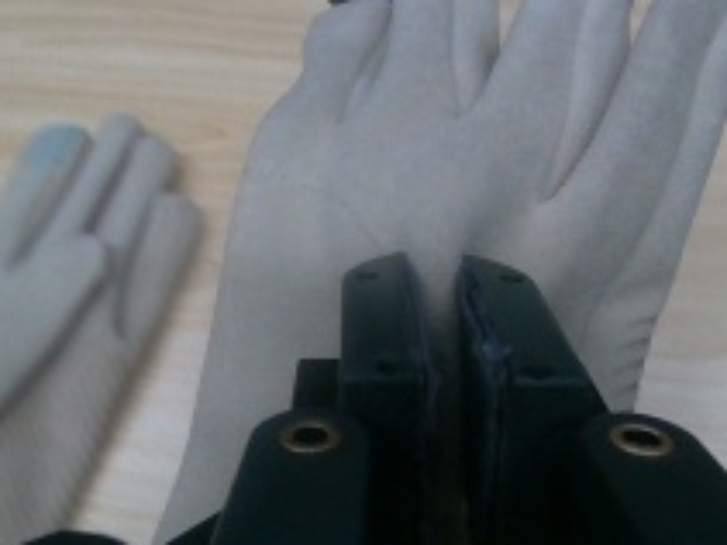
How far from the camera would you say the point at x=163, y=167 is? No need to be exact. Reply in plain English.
In this image, the depth of the point at x=163, y=167 is roughly 271 mm.
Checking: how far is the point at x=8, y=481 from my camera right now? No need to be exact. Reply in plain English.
The range from the camera to the point at x=8, y=481 is 193 mm.
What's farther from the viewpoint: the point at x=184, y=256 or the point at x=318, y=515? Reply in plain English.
In terms of distance to the camera, between the point at x=184, y=256 and the point at x=318, y=515 the larger belongs to the point at x=184, y=256.
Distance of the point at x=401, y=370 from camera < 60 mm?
No.
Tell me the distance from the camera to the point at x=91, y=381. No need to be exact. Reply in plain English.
The estimated depth of the point at x=91, y=381 from the camera is 212 mm.
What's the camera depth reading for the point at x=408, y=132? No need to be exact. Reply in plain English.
The camera is separated from the point at x=408, y=132 by 137 mm.
